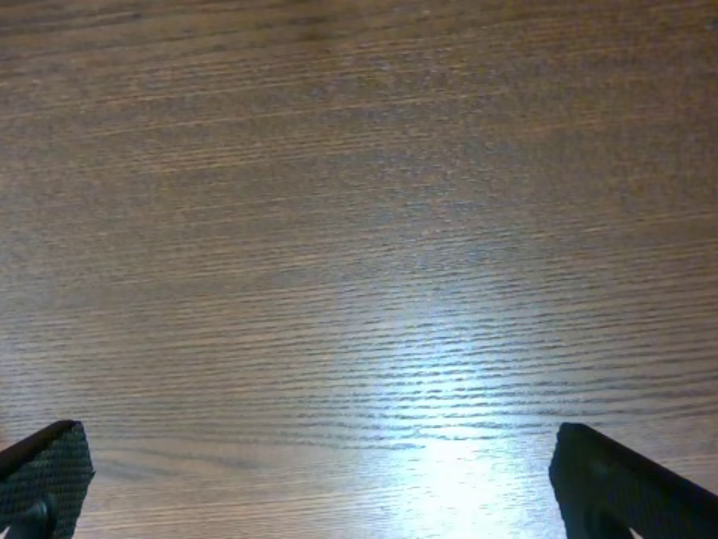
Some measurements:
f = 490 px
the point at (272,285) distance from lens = 18.7 cm
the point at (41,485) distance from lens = 7.5 cm
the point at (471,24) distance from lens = 16.2 cm
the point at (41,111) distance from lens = 15.5 cm
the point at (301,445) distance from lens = 21.5 cm
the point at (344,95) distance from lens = 16.5 cm
